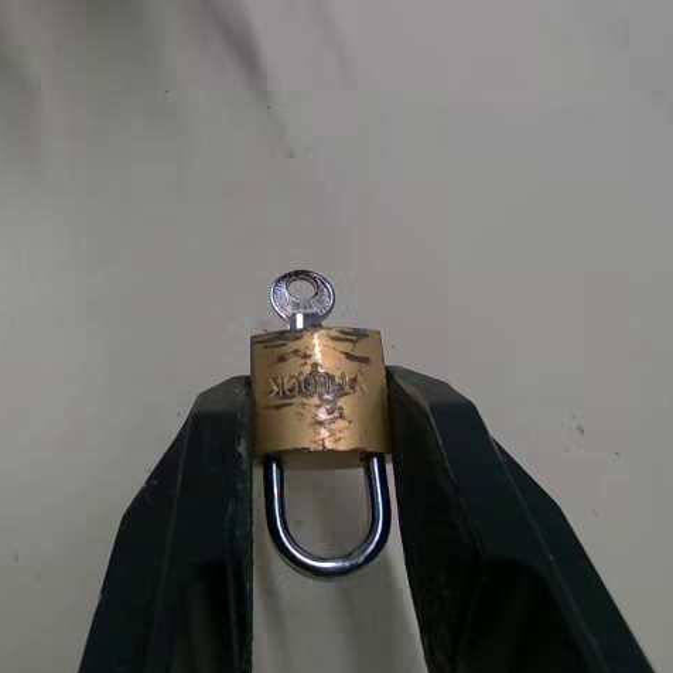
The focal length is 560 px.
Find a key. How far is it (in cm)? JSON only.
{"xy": [301, 299], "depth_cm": 11.1}
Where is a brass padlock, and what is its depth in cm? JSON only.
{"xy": [318, 393], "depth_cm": 9.1}
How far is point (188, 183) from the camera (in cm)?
15.1
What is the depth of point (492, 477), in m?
0.07
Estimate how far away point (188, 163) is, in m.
0.15
